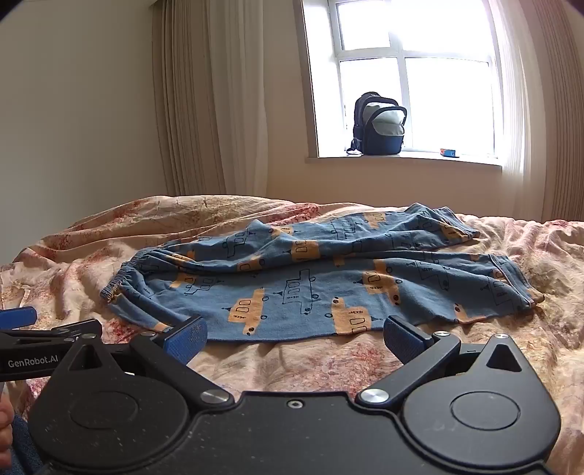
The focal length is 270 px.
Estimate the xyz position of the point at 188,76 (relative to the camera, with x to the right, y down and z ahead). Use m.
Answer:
(-0.829, -1.371, 1.691)

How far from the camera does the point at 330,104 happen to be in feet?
6.25

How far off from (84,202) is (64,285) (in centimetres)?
157.5

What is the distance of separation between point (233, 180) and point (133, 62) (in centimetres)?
143.9

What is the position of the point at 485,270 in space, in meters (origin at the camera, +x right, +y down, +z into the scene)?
(0.277, 0.026, 0.328)

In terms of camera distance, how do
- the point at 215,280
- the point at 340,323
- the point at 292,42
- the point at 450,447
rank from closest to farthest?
the point at 450,447, the point at 340,323, the point at 215,280, the point at 292,42

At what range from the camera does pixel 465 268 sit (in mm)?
348

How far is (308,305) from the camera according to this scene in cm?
33.7

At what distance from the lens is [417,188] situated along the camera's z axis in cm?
156.0

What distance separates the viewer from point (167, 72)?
174.3 centimetres

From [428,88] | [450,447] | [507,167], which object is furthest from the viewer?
[428,88]

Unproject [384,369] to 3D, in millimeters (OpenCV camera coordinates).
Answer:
(85, 112, 234)

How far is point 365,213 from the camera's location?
0.53 m

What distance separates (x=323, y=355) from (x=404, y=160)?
1581 mm

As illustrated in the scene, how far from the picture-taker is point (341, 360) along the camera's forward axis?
0.25 m

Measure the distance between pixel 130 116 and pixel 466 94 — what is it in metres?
2.80

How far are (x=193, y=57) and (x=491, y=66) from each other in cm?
245.0

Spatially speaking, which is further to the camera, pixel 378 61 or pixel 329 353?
pixel 378 61

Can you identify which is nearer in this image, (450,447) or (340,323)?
(450,447)

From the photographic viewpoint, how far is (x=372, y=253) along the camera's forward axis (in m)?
0.41

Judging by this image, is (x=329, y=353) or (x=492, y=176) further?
(x=492, y=176)

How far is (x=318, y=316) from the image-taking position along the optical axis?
12.32 inches

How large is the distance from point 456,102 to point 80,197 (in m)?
3.04
